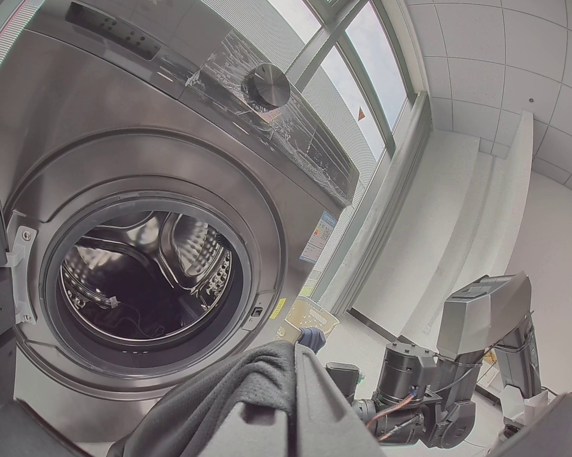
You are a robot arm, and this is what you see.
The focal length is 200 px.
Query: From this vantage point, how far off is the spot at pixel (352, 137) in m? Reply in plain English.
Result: The camera depth at the spot at pixel (352, 137) is 1.60 m.
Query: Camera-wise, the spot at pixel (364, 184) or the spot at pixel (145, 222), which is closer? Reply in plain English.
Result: When the spot at pixel (364, 184) and the spot at pixel (145, 222) are compared by distance to the camera, the closer is the spot at pixel (145, 222).
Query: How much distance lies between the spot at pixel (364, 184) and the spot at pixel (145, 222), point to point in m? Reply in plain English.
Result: The distance of the spot at pixel (364, 184) from the spot at pixel (145, 222) is about 2.02 m.
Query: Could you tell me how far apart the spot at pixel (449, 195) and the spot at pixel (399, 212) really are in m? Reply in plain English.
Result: Measured point to point, the spot at pixel (449, 195) and the spot at pixel (399, 212) are 0.68 m apart.
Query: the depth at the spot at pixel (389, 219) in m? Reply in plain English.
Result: From the lens, the spot at pixel (389, 219) is about 2.10 m away.
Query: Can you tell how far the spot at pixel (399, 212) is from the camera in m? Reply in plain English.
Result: Relative to the camera, the spot at pixel (399, 212) sits at a depth of 2.30 m.
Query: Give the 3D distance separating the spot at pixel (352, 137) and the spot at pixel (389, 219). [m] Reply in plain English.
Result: The segment joining the spot at pixel (352, 137) and the spot at pixel (389, 219) has a length of 1.03 m.
